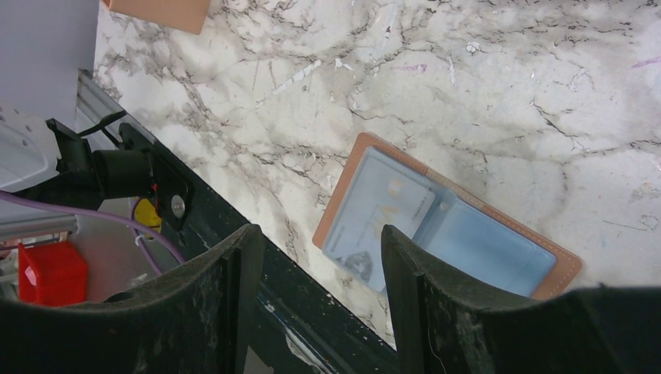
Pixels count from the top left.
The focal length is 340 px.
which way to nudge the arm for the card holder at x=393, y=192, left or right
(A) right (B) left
(A)

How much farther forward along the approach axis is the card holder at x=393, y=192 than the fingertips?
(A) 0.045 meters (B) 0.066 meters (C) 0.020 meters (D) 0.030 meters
(B)

